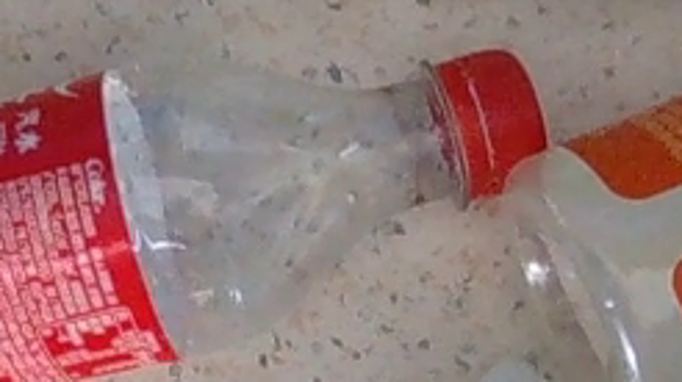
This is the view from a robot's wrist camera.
Prompt: To grasp the red cap at (486, 103), what opening width is needed? Round it.
Response: 0.02 metres

Prompt: What's the camera's distance to the red cap at (486, 103)? Round it.
Response: 0.21 metres

